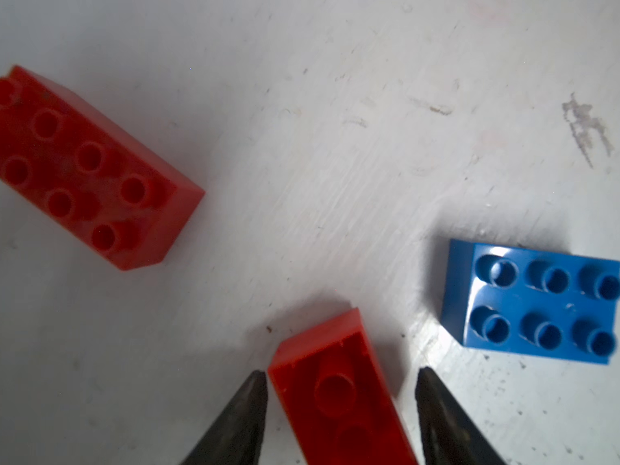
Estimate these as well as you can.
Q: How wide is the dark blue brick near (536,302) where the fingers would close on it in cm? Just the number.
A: 3.1
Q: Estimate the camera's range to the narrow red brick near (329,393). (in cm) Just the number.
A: 8.9
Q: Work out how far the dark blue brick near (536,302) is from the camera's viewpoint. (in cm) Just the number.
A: 8.7
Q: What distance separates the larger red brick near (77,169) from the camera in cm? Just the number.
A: 8.6
